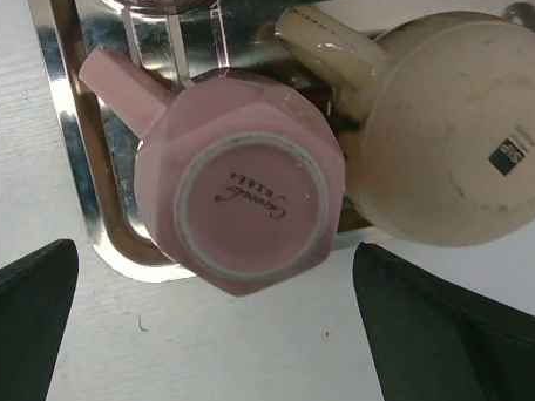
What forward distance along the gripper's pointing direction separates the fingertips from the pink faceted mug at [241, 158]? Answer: 13 mm more.
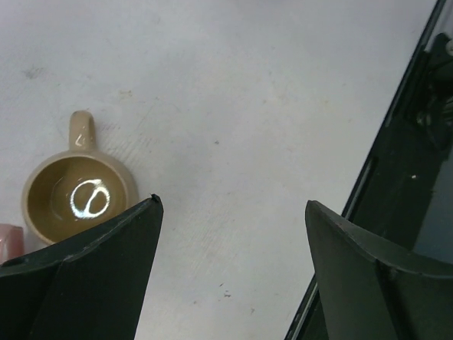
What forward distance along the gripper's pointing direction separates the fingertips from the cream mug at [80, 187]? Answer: 114 mm more.
